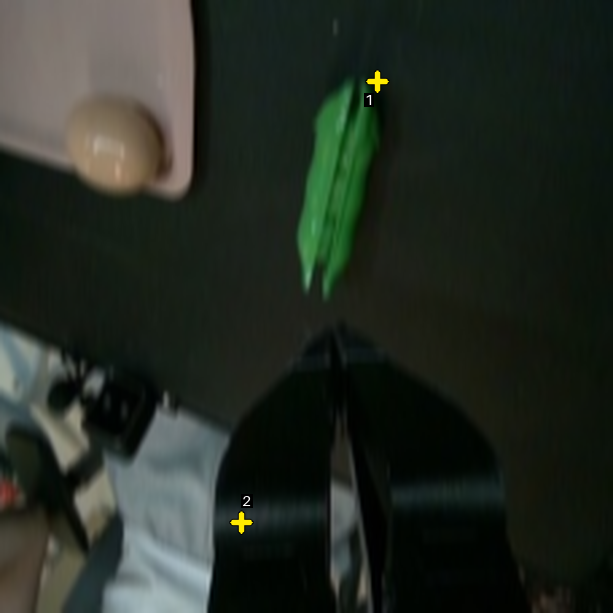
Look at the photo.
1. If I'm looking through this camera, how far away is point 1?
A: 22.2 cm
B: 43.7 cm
A: 22.2 cm
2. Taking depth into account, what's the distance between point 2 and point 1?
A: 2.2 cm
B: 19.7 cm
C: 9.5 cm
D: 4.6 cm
B: 19.7 cm
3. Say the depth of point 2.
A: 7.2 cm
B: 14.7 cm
A: 7.2 cm
